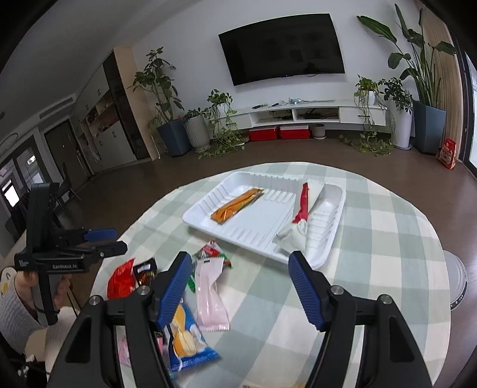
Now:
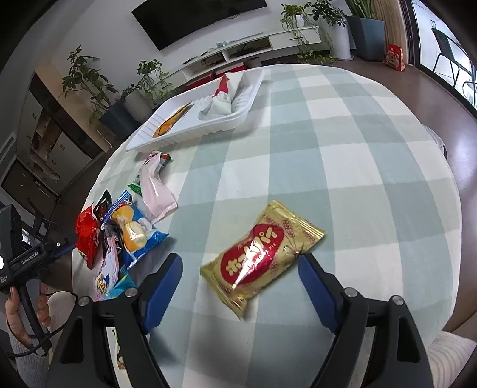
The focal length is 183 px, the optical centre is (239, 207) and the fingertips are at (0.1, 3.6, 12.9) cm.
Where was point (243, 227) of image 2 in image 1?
[281, 372]
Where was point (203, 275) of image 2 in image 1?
out of view
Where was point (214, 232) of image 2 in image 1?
[256, 367]
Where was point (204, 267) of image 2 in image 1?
out of view
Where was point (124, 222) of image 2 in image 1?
[177, 329]
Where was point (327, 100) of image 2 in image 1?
[389, 259]
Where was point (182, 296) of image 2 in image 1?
out of view
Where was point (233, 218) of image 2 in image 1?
[275, 363]
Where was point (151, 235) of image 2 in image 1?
[202, 350]
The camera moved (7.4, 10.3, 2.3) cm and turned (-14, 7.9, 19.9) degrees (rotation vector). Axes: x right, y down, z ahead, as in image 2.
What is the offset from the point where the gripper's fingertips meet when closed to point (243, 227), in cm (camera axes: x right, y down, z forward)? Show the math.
In image 1: (281, 372)
Lens distortion: too large to triangulate
Depth: about 15.8 cm
Right of the camera = (x - centre x) * depth / focal length = (243 - 239) * 15.8 / 183 = 0.3 cm
Down from the camera = (y - centre y) * depth / focal length = (227 - 207) * 15.8 / 183 = 1.7 cm
From the fingertips = (right, down, depth) - fingertips = (0.3, 1.7, 15.8) - (0.1, 3.6, 12.9) = (0.2, -1.9, 2.9) cm
Is that point where the fingertips would close? no
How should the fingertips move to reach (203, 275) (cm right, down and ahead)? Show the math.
In image 1: out of view, so can't triangulate
Depth: about 13.4 cm
Right of the camera: about -2.8 cm
Down from the camera: about 5.3 cm
From the fingertips = (right, down, depth) - fingertips = (-2.8, 5.3, 13.4) - (0.1, 3.6, 12.9) = (-2.9, 1.7, 0.5) cm
Is that point where the fingertips would close? maybe
